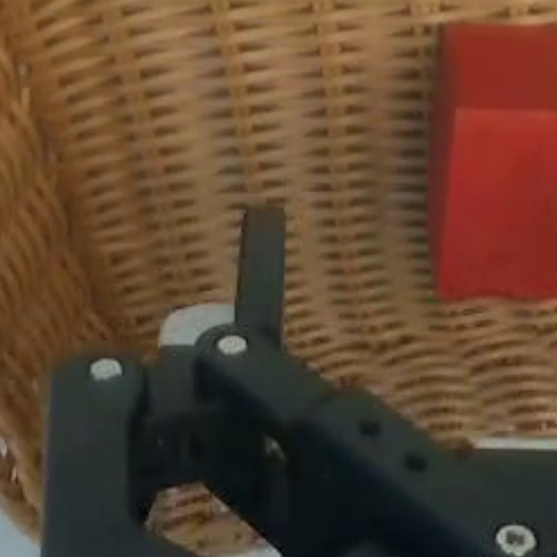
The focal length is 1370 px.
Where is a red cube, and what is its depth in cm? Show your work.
Position in the image: (549, 120)
Edge pixels: (545, 297), (552, 28)
Apparent span = sqrt((552 - 545)^2 + (297 - 28)^2) = 269 px
Real span ≈ 6.6 cm
Depth = focal length * real span / apparent span = 1370 * 6.6 / 269 = 33.6 cm
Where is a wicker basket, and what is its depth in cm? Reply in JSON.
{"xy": [73, 64], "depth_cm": 35.0}
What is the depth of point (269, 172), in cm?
36.9
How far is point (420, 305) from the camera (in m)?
0.400
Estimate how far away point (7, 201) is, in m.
0.350
